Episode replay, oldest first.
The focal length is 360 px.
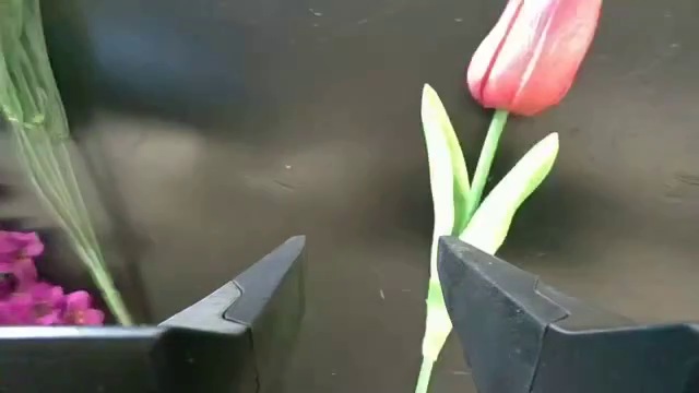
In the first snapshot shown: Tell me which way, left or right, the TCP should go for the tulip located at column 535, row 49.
right
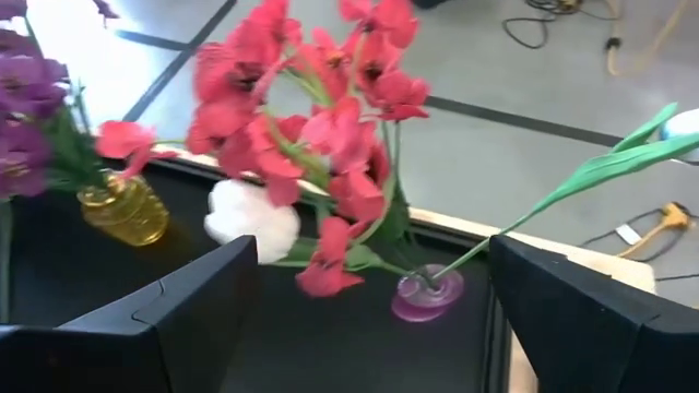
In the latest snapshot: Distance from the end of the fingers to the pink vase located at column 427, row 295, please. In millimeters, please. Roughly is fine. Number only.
293
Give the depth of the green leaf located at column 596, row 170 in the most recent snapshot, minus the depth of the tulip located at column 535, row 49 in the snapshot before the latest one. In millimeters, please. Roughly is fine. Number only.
130
